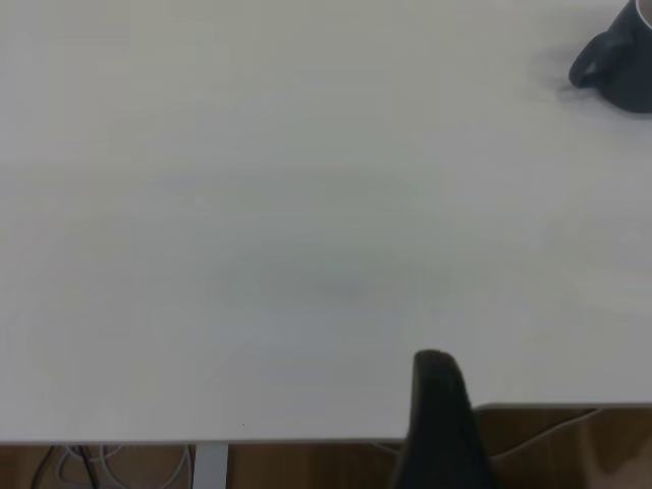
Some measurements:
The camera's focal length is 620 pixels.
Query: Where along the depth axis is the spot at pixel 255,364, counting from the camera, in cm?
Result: 48.0 centimeters
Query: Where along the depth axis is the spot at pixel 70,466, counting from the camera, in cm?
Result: 148.5 centimeters
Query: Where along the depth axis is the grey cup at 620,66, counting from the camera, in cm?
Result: 55.4 centimeters
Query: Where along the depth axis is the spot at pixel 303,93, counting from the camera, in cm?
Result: 59.2 centimeters
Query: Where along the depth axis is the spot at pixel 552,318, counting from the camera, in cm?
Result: 49.9 centimeters
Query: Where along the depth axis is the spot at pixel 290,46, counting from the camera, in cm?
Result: 61.6 centimeters
